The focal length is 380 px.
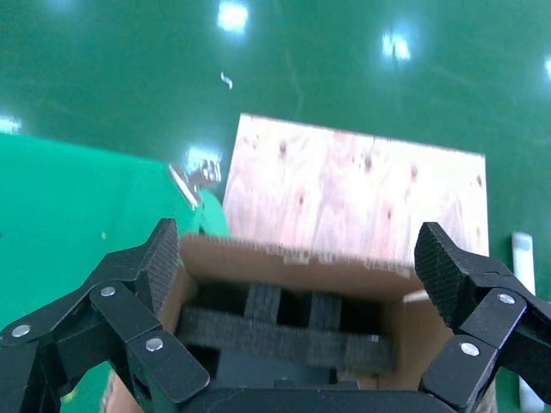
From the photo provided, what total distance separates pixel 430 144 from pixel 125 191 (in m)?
0.469

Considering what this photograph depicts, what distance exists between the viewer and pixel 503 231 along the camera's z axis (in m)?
0.566

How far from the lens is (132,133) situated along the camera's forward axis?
1.869 ft

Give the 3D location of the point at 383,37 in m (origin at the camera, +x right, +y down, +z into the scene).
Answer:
(0.184, -0.289, 0.641)

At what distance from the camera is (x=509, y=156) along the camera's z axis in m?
0.599

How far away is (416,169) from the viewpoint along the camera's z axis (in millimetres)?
579

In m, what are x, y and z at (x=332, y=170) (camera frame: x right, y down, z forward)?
(0.086, -0.054, 0.567)

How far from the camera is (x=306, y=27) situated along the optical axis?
2.084ft

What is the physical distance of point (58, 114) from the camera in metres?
0.571

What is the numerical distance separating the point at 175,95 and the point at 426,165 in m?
0.407

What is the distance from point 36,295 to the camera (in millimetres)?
495

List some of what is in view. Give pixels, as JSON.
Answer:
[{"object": "carton", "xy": [425, 332]}, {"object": "foam", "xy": [279, 332]}]

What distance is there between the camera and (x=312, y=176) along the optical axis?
1.845 feet

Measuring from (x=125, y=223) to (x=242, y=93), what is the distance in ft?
0.876

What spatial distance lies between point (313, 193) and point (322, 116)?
5.05 inches
